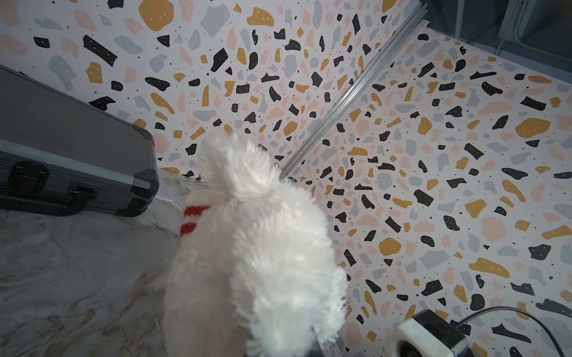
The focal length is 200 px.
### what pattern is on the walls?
terrazzo

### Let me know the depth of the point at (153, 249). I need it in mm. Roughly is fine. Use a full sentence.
From where the picture was taken, the point at (153, 249) is about 413 mm away.

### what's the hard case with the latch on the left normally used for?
it's used for storing and carrying tools or equipment safely.

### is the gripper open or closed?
you can't tell, since the fluffy white thing blocks the view of it.

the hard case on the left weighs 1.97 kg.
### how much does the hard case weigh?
1.97 kg

